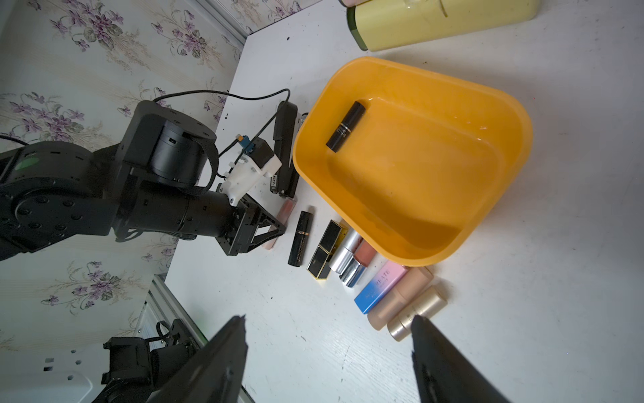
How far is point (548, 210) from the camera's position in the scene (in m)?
0.201

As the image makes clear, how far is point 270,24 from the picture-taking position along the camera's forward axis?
0.642 metres

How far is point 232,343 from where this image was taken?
84mm

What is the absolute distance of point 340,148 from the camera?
1.162ft

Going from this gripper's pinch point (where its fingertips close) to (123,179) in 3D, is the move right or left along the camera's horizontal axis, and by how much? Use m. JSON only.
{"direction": "left", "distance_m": 0.187}

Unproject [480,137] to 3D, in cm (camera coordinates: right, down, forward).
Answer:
(16.9, -6.3, 24.3)

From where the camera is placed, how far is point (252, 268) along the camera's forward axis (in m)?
0.414

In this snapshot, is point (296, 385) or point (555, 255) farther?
point (296, 385)

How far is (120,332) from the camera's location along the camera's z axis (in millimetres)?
620

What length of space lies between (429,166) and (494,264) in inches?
4.54

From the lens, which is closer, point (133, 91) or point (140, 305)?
point (133, 91)

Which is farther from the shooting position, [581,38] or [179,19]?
[179,19]

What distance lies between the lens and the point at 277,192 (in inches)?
15.14

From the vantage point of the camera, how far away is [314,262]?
12.22 inches

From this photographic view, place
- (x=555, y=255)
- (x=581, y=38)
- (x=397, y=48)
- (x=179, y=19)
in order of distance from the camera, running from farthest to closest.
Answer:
1. (x=179, y=19)
2. (x=397, y=48)
3. (x=581, y=38)
4. (x=555, y=255)

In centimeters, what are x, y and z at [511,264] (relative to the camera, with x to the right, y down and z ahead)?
(17.2, 5.6, 20.8)

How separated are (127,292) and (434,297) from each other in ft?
2.527

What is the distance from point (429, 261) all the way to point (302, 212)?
0.206 meters

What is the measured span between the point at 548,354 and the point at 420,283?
0.103 meters

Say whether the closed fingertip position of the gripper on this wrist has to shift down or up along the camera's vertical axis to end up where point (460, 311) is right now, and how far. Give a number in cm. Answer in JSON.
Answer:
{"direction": "down", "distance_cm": 5.1}

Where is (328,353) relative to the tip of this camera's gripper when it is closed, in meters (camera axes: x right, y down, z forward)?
(0.005, 0.133, 0.195)

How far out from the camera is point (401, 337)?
23.4 cm

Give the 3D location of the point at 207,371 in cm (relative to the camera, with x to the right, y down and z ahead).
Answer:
(-3.6, 4.9, 6.9)

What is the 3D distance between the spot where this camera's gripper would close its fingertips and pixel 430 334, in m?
0.041

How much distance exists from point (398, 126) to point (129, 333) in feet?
2.800

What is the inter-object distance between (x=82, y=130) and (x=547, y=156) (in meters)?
0.819

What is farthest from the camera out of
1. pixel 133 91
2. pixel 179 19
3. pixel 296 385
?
pixel 179 19
